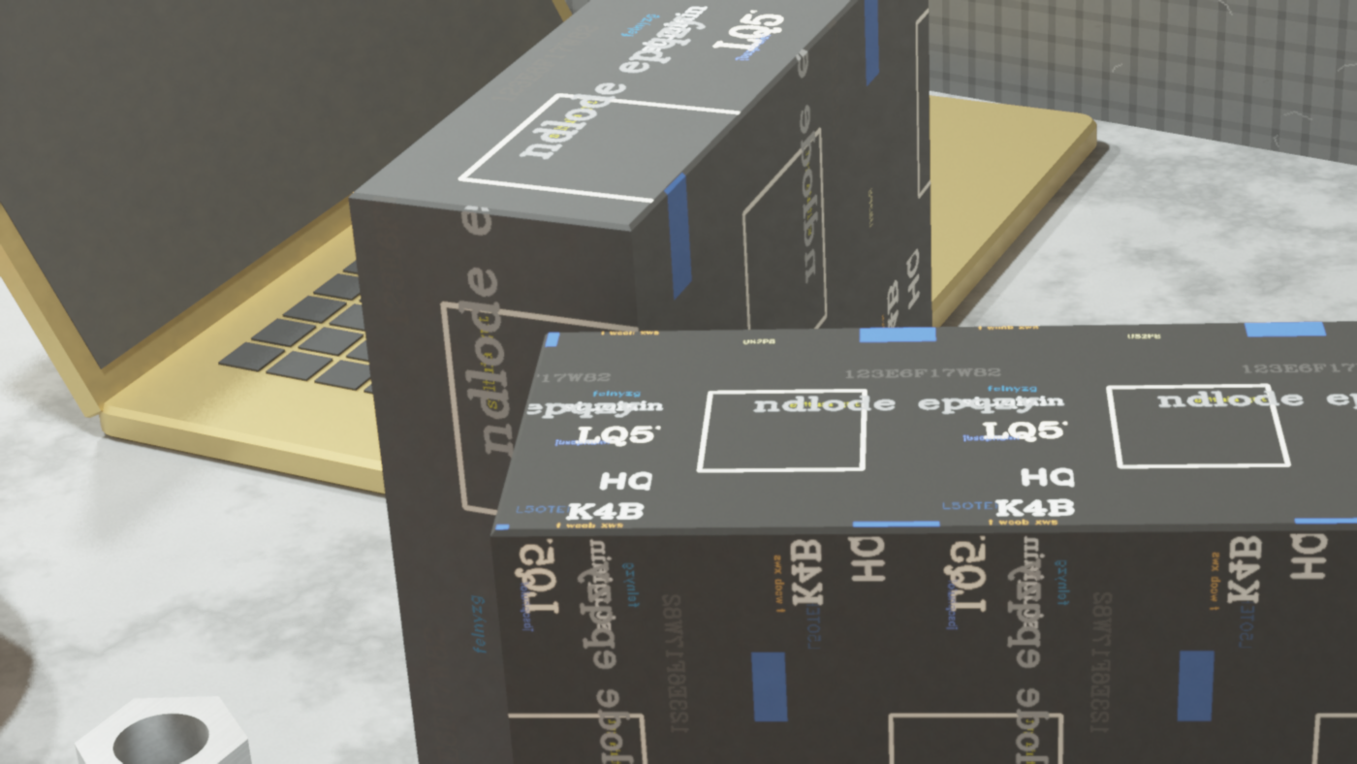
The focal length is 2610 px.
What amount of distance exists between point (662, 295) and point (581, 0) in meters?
0.705

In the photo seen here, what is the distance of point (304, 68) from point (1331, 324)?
0.600 metres

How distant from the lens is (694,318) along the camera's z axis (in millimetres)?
493

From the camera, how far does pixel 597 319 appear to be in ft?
1.542

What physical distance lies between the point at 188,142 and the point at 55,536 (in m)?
0.173

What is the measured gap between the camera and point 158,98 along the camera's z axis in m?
0.902

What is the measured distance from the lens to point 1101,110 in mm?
1040

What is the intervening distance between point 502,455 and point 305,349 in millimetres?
390

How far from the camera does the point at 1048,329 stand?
1.417 ft

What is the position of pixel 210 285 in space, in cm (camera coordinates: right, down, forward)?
(-16.1, -3.3, 89.6)

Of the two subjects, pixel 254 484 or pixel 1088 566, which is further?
pixel 254 484

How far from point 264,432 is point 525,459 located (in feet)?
1.417

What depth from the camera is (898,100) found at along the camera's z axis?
1.952 ft

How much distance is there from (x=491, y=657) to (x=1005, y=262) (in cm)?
45.2

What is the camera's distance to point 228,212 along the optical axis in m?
0.913

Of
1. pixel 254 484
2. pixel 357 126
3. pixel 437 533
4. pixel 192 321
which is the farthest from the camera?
pixel 357 126

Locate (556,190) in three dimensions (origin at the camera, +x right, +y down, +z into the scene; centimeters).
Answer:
(-2.2, -3.5, 47.4)

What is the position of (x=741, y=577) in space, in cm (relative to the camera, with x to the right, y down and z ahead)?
(0.9, 2.9, 38.4)

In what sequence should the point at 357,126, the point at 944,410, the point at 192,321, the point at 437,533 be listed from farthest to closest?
the point at 357,126, the point at 192,321, the point at 437,533, the point at 944,410

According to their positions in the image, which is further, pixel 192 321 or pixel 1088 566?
pixel 192 321

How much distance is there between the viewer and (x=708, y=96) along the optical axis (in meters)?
0.512

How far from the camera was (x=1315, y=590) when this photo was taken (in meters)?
0.377

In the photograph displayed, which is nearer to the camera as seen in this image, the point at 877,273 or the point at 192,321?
the point at 877,273
